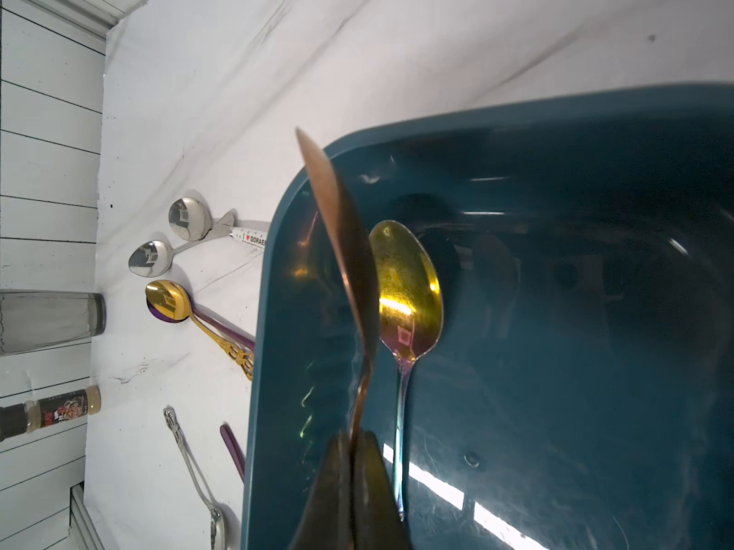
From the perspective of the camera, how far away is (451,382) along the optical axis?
0.493 feet

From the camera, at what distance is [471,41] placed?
0.148 m

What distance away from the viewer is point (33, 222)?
0.437 meters

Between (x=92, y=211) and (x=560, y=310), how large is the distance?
2.162 feet

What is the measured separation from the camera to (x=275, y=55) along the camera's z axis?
0.739 feet

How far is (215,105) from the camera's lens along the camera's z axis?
270 mm

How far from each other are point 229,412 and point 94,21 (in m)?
0.556

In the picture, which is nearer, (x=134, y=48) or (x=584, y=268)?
(x=584, y=268)

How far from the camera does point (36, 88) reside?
412mm

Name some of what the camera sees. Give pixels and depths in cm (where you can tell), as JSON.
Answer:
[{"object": "storage box", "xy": [614, 200]}, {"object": "gold spoon", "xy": [408, 290], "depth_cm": 12.9}, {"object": "copper spoon", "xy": [342, 228]}]

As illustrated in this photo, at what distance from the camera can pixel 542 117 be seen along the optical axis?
0.252ft

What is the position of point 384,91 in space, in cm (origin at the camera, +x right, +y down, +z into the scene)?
(0.9, -9.6, 17.4)

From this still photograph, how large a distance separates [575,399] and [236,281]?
23.4 cm

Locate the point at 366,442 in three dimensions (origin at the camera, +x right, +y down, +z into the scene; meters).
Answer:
(0.000, 0.044, 0.087)

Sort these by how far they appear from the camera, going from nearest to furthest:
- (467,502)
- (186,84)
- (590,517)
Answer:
(590,517) < (467,502) < (186,84)

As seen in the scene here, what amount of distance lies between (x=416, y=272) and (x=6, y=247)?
616 mm

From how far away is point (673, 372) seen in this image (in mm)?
109

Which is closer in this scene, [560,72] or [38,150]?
[560,72]
